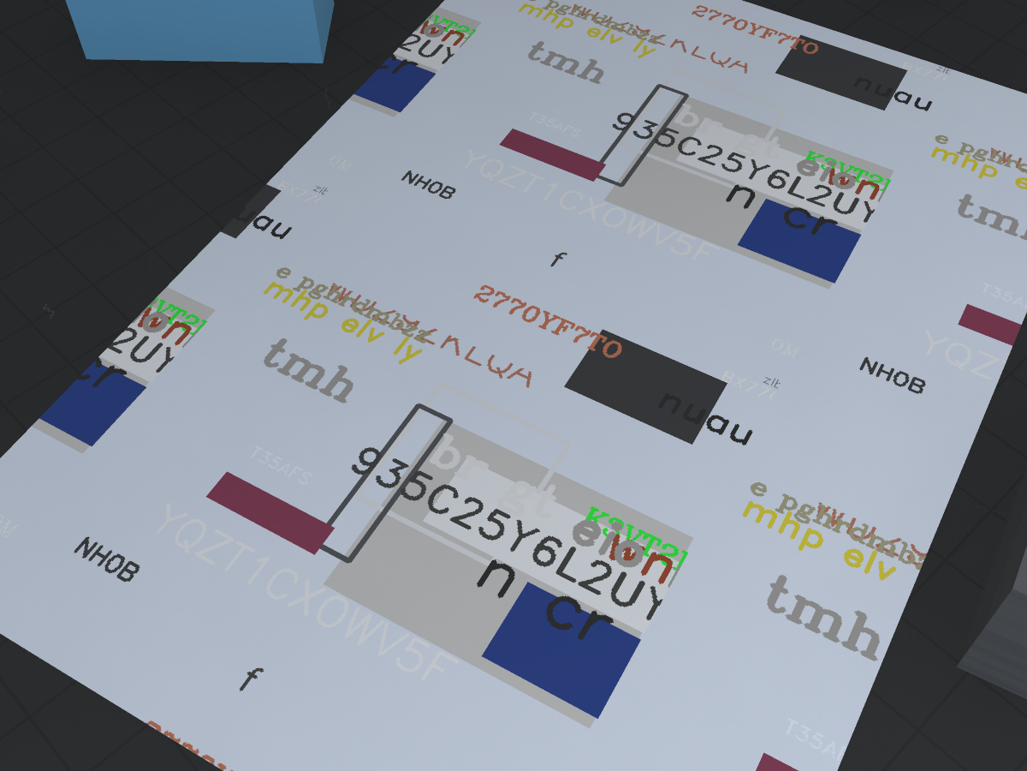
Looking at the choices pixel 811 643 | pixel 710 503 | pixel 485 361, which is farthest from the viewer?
pixel 485 361

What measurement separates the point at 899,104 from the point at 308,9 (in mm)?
187

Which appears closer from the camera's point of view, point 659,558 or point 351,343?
point 659,558

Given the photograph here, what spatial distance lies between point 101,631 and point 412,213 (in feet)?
0.479

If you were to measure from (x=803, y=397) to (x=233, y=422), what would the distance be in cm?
14.7

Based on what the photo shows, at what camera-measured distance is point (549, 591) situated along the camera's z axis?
0.922 ft

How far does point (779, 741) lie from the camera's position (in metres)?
0.260

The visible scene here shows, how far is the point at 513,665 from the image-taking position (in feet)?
0.887

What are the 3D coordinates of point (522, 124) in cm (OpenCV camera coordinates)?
(0.3, -8.1, 37.5)

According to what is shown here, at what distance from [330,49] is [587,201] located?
10.8cm

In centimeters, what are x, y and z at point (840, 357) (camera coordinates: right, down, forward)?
(8.7, -0.7, 32.1)

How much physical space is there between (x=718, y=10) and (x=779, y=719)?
246 mm

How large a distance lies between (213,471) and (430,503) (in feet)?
0.180

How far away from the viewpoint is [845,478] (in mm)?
299

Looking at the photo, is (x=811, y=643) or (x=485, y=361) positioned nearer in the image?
(x=811, y=643)

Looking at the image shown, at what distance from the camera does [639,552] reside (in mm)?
287

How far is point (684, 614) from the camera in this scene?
278mm

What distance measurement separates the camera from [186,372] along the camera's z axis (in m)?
0.319

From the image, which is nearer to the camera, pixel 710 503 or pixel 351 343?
pixel 710 503

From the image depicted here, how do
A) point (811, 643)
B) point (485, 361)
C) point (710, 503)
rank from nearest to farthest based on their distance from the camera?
point (811, 643), point (710, 503), point (485, 361)

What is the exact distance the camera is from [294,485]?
298 millimetres

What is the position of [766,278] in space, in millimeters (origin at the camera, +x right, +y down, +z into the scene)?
(70, -30, 338)

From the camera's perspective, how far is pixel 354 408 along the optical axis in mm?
312
